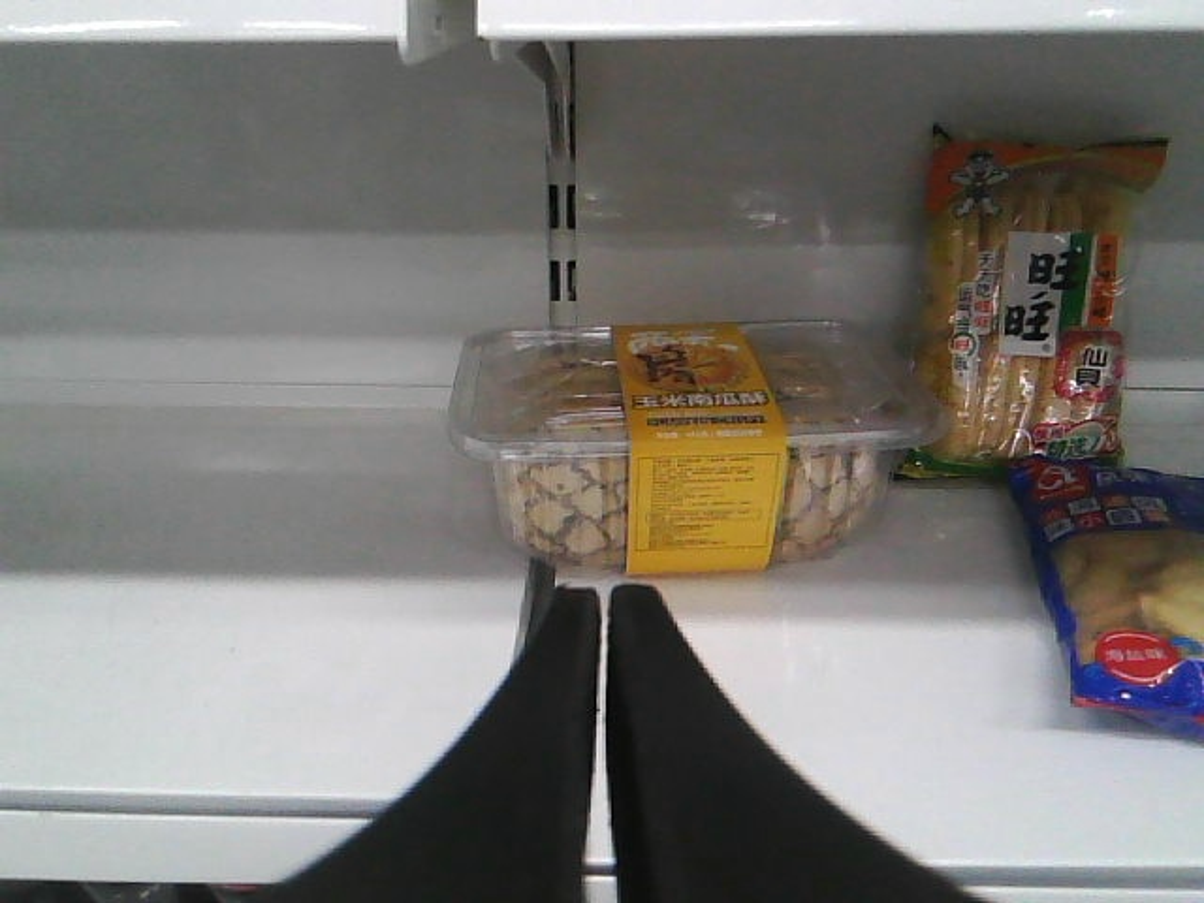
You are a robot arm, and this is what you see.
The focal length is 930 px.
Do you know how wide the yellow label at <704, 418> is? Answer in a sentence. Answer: I'd say 7.0 cm.
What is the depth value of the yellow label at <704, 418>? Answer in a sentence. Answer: That's 43.3 cm.
